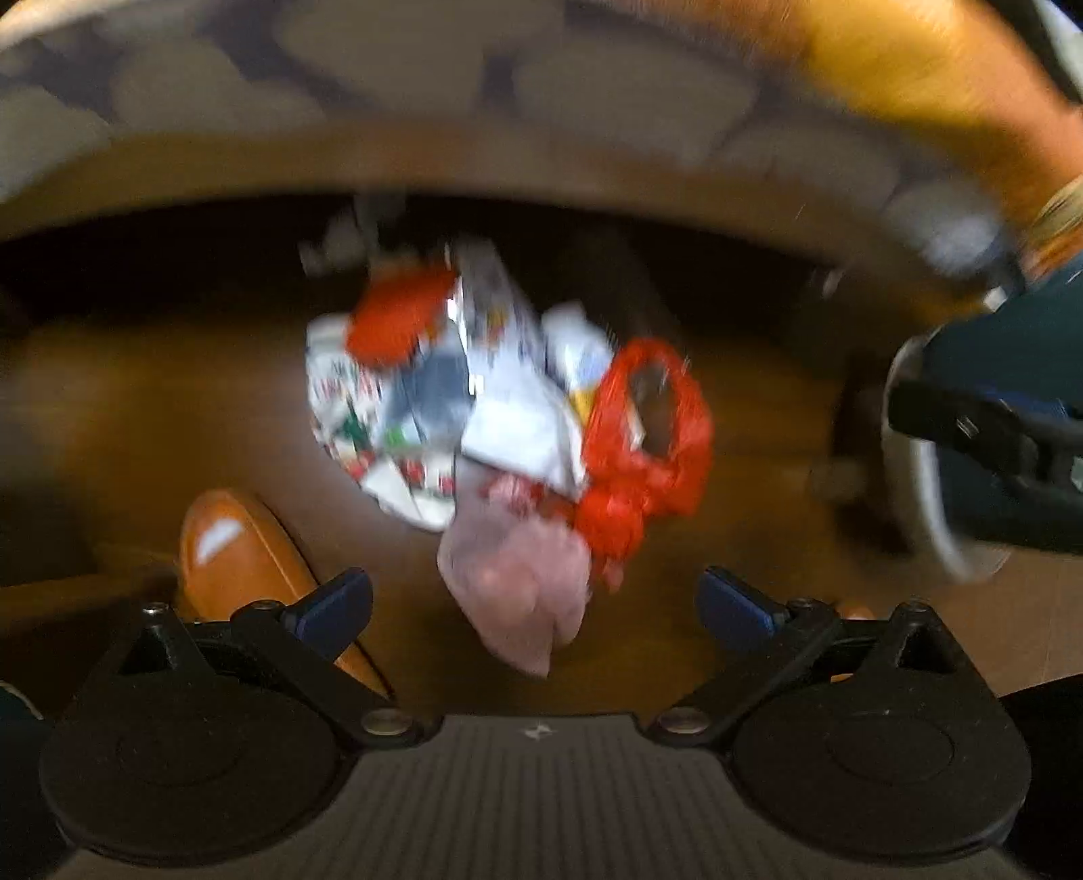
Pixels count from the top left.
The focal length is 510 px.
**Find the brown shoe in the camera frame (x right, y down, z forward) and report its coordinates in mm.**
[-239, 88, 349]

